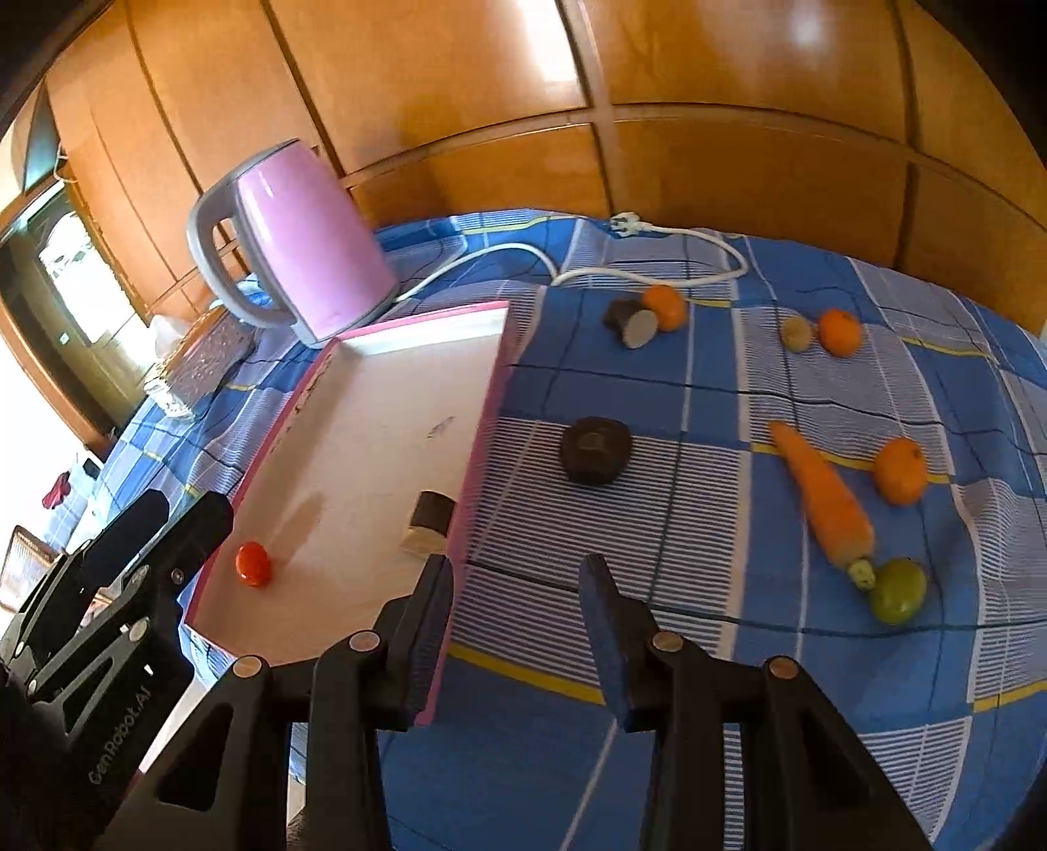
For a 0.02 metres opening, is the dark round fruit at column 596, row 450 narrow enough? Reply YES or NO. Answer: NO.
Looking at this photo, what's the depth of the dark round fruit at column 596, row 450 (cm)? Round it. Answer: 21
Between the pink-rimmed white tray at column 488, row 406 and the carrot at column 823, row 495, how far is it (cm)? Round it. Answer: 20
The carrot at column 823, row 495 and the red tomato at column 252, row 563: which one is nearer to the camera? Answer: carrot
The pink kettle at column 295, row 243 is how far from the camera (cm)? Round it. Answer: 32
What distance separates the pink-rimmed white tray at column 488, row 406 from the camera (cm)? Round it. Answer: 24
